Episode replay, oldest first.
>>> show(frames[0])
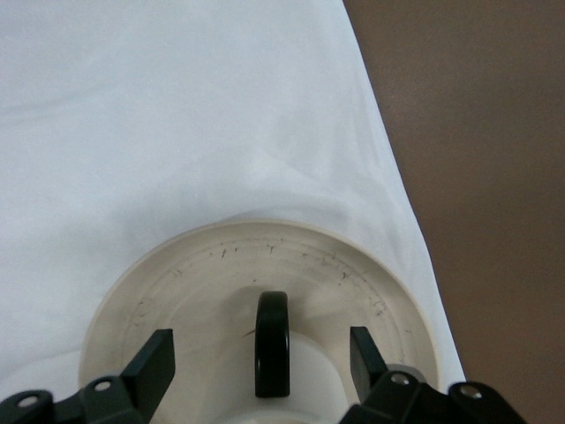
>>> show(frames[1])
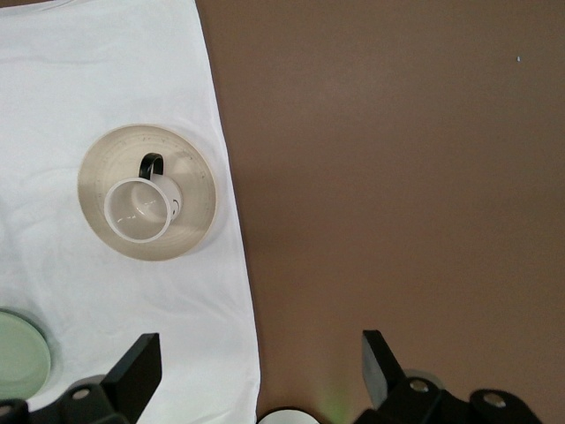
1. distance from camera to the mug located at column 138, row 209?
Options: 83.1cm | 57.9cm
57.9cm
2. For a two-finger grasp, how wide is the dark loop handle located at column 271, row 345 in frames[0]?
1.7cm
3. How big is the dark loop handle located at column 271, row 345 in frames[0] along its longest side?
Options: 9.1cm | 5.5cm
5.5cm
